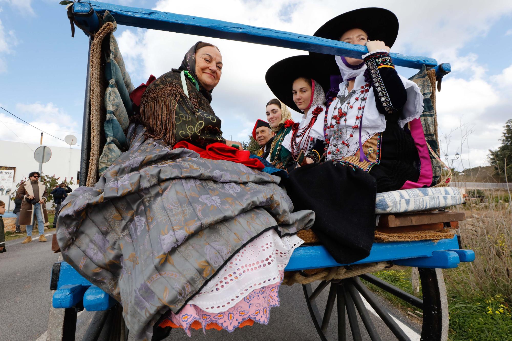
range to the black wide-brimmed hat at pixel (359,20): 1.8 m
the woven rope at pixel (96,100) z distance from camera: 1.3 m
which farther the coral bead necklace at pixel (342,127) or the red fabric bundle at pixel (222,154): the coral bead necklace
the red fabric bundle at pixel (222,154)–the woven rope at pixel (96,100) distance: 0.5 m
